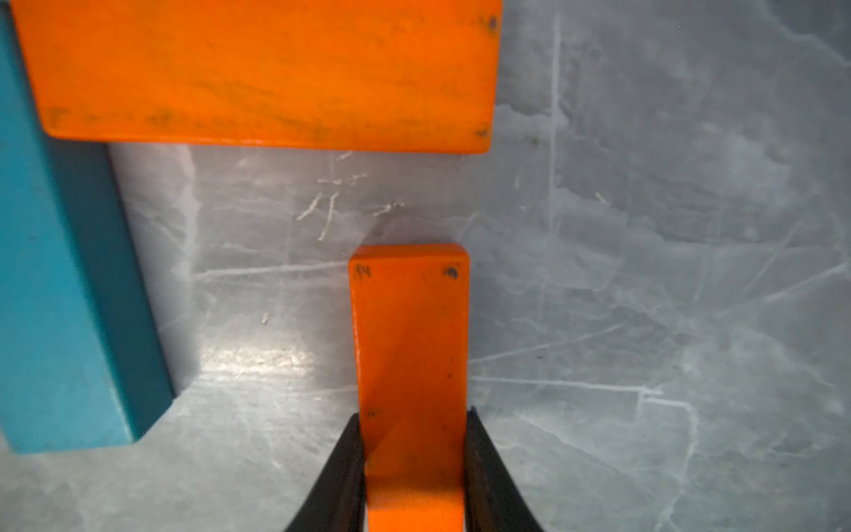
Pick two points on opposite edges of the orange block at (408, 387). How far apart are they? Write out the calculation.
Real span: about 2.8 cm
Endpoints: (358, 387), (466, 387)
Span in pixels = 466 - 358 = 108 px
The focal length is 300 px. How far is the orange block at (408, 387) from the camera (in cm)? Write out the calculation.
Distance = focal length * real span / span in pixels = 300 * 2.8 / 108 = 7.8 cm
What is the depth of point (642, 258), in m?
0.094
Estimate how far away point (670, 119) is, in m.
0.084
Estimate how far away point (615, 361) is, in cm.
10.3
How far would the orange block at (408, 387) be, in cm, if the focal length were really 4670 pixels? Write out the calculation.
Distance = focal length * real span / span in pixels = 4670 * 2.8 / 108 = 121.1 cm
